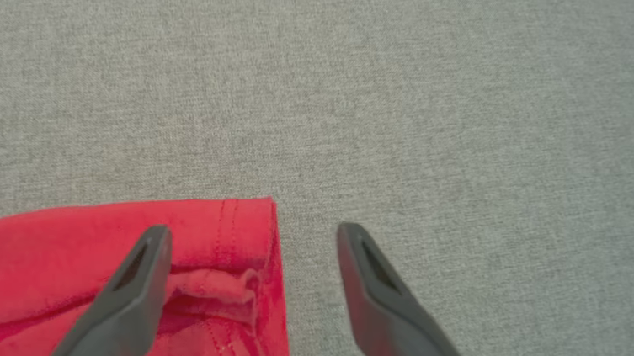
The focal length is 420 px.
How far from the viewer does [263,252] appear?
0.136 meters

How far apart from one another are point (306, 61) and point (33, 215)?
137 millimetres

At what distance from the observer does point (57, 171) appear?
15.6 centimetres

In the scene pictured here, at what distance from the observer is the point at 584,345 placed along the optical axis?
187 mm

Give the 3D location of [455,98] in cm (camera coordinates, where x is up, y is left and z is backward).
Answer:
(3.7, -6.4, -21.4)

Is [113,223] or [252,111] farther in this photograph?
[252,111]

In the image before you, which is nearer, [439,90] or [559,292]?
[559,292]

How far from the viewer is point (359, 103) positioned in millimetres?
201

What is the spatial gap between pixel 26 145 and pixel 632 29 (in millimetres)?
319

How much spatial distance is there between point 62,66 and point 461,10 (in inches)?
8.01

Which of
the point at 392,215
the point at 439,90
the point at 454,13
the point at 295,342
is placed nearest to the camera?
the point at 295,342

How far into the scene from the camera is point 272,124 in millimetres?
186

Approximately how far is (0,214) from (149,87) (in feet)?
0.271

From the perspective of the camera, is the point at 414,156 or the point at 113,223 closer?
the point at 113,223

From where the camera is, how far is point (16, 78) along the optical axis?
16.7cm

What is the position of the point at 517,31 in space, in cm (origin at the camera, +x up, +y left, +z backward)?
(7.6, -10.2, -24.1)

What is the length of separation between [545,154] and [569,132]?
0.065ft

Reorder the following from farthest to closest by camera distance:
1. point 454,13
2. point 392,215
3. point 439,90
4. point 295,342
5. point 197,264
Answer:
point 454,13
point 439,90
point 392,215
point 295,342
point 197,264

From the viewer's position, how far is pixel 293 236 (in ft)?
0.561

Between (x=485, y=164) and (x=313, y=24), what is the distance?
10.4 centimetres

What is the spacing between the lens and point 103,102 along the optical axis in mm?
172

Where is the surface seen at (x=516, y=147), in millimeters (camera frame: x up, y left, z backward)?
(13, -90, -211)

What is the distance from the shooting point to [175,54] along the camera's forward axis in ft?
0.622
